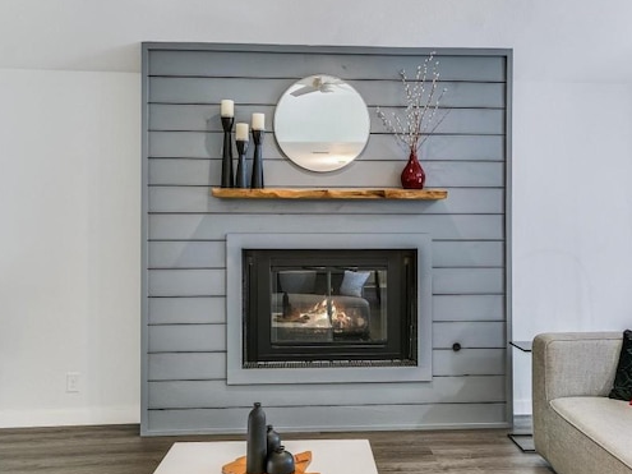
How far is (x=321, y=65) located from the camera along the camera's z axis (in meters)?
3.50

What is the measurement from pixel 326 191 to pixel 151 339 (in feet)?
4.38

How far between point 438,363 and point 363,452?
142cm

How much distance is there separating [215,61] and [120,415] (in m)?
2.22

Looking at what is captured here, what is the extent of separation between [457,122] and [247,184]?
1319mm

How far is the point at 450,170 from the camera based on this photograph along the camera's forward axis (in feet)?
11.5

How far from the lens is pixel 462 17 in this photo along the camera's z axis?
3240mm

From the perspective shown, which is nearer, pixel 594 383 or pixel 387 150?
pixel 594 383

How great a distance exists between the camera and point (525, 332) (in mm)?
3772

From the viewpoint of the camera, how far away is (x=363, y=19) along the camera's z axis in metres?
3.27

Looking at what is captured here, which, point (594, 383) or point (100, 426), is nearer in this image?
point (594, 383)

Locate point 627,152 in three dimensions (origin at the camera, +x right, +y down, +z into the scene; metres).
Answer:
(2.07, -0.56, 3.77)

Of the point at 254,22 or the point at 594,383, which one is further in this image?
the point at 254,22

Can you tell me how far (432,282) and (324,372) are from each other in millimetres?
833

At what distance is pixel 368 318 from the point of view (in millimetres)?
3587

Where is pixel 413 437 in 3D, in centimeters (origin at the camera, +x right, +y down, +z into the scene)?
(56, 115, 333)

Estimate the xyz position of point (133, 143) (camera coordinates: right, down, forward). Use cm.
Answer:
(-113, -58, 372)

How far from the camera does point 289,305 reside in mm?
3571

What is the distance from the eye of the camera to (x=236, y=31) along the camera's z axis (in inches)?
132

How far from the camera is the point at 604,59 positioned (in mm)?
3530

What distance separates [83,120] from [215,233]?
1.11 m
